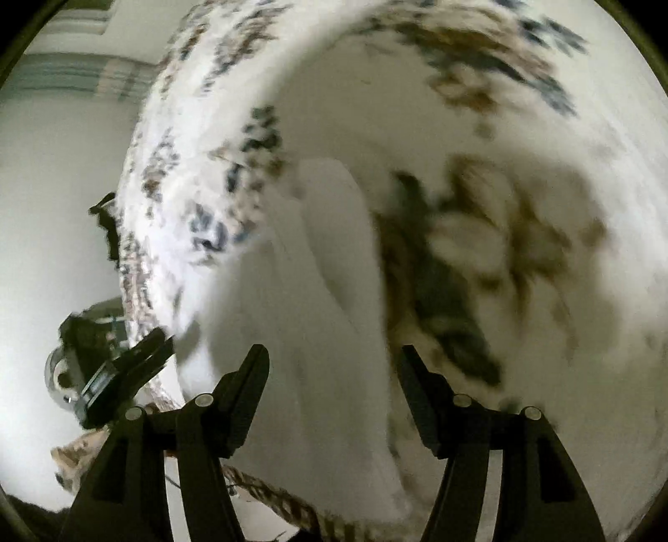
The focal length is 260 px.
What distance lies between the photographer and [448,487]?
4.0 cm

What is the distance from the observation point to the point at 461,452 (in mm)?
49

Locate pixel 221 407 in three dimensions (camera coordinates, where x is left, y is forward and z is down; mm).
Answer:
(35, 68, 39)

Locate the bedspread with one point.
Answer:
(480,125)

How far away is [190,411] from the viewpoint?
0.201ft

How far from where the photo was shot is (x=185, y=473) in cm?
3.9

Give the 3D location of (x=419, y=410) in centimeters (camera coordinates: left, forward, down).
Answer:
(-2.9, 7.4, 4.3)

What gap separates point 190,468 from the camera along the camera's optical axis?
0.133 feet

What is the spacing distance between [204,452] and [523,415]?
94mm

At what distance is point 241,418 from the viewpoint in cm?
7.3

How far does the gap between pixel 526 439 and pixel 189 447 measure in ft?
0.306

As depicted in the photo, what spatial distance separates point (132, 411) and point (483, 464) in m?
0.104

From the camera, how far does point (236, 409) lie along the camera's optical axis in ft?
0.231
